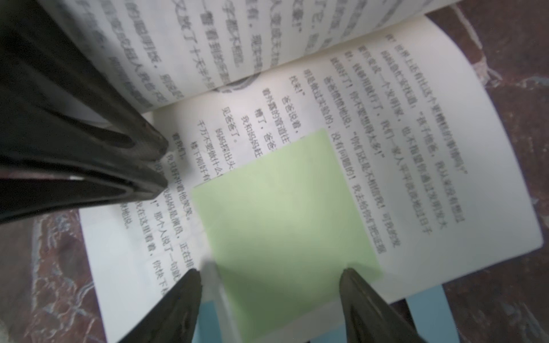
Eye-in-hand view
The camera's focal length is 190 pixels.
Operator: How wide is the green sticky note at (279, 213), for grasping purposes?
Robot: 8.2 cm.
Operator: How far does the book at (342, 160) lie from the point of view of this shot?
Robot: 10.5 cm.
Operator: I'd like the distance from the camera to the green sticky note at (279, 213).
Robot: 10.7 cm.
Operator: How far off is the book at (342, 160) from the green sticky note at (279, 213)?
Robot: 4.4 cm.
